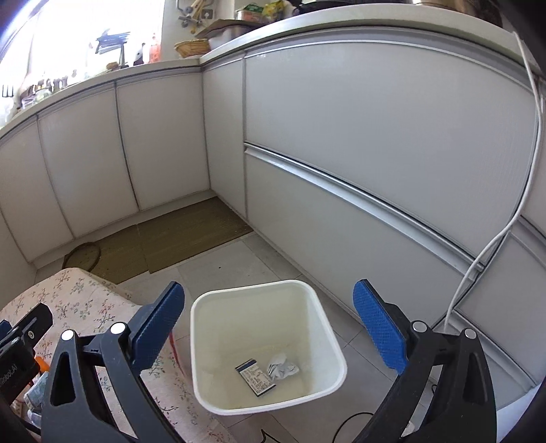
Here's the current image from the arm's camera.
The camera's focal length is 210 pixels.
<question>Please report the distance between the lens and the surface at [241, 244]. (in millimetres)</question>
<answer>856</answer>
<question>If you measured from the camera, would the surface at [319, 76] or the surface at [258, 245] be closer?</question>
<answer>surface at [319, 76]</answer>
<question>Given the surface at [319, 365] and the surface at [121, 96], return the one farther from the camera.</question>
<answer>surface at [121, 96]</answer>
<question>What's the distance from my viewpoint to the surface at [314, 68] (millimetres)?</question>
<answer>337</answer>
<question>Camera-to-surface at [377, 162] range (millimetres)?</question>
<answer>322</answer>
